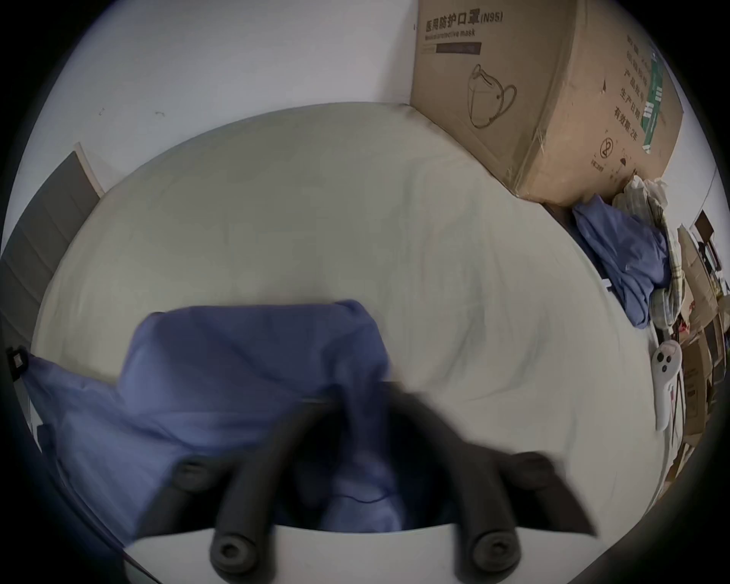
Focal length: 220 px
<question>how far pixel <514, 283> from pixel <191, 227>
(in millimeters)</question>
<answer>Around 327 mm, point to point.</answer>
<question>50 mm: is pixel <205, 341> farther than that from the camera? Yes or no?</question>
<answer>yes</answer>
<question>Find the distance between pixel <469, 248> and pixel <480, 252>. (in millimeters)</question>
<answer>My estimate is 11 mm.</answer>
